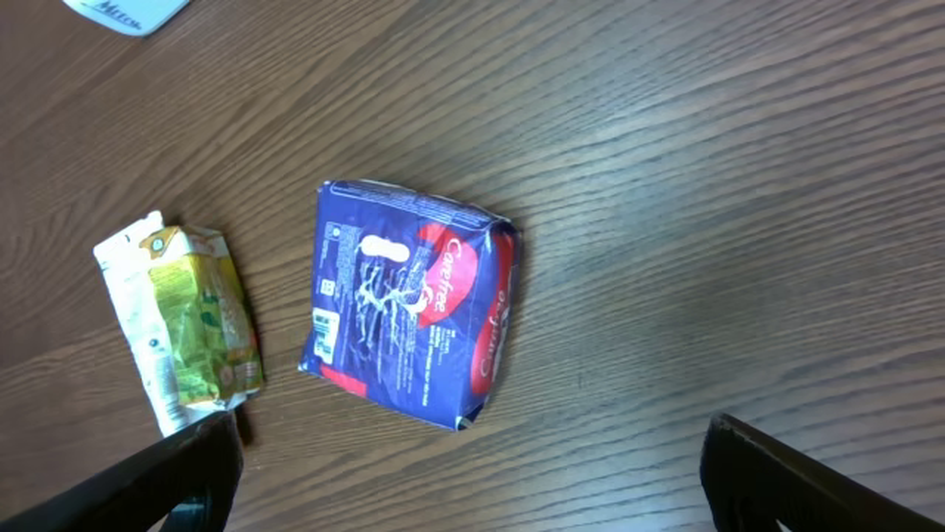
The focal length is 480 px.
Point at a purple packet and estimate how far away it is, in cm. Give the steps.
Location: (415, 259)
Edges: (379, 402), (428, 196)
Span in the image = √((428 - 379)² + (402 - 196)²) = 212 px
Actual span ≈ 12.6 cm
Distance from the camera = focal length × actual span / span in the image = 480 × 12.6 / 212 = 28.5 cm
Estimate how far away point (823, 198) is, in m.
0.25
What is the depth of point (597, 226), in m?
0.29
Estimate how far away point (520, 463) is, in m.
0.32
